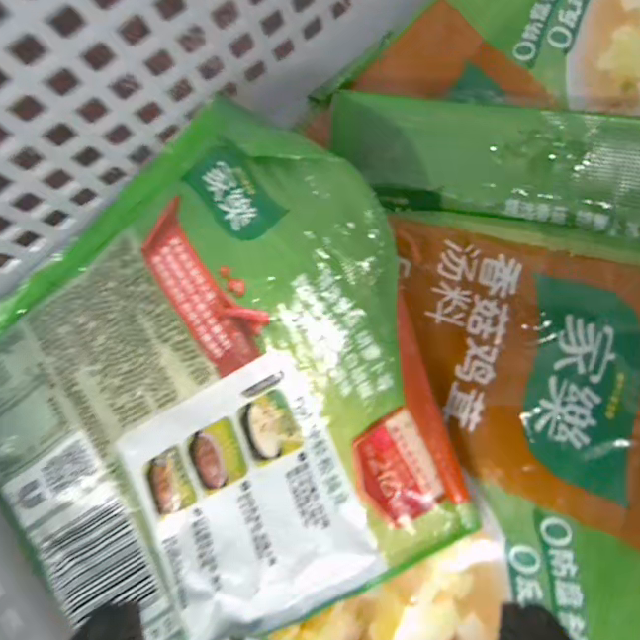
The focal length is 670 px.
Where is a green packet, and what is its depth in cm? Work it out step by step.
Location: (189, 403)
Edge pixels: (106, 209), (329, 602)
Size in pixels = sqrt((329 - 106)**2 + (602 - 209)**2) = 452 px
True size ~ 12.5 cm
Distance = focal length * true size / size in pixels = 670 * 12.5 / 452 = 18.5 cm
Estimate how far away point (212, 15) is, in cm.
17.1
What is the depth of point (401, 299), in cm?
17.3
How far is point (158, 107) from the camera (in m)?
0.191
